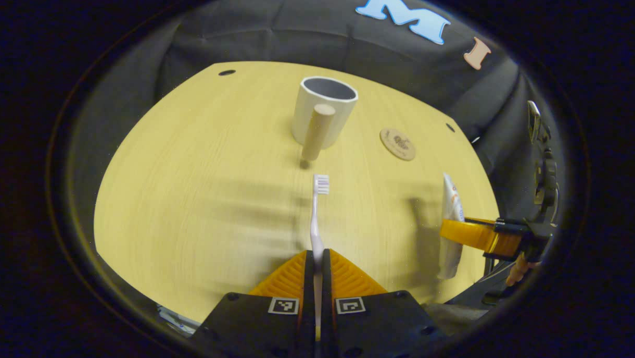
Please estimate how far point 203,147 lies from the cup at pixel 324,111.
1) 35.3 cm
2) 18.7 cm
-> 2) 18.7 cm
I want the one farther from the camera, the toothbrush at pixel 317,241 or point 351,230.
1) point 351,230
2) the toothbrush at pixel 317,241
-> 1) point 351,230
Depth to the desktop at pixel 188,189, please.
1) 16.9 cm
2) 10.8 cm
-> 1) 16.9 cm
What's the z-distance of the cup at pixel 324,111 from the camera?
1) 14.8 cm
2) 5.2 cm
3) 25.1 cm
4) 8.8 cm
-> 1) 14.8 cm
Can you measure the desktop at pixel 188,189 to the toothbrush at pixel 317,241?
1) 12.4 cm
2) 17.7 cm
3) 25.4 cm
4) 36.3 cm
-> 2) 17.7 cm
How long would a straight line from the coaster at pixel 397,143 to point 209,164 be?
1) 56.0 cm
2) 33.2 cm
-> 2) 33.2 cm
